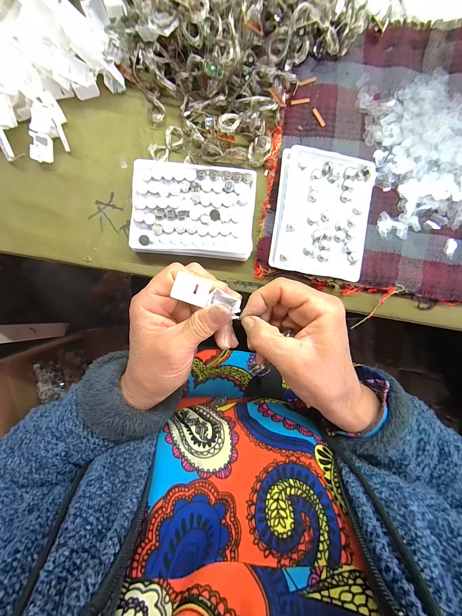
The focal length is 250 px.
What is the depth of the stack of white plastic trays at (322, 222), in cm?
27.0
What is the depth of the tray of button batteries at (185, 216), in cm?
27.3
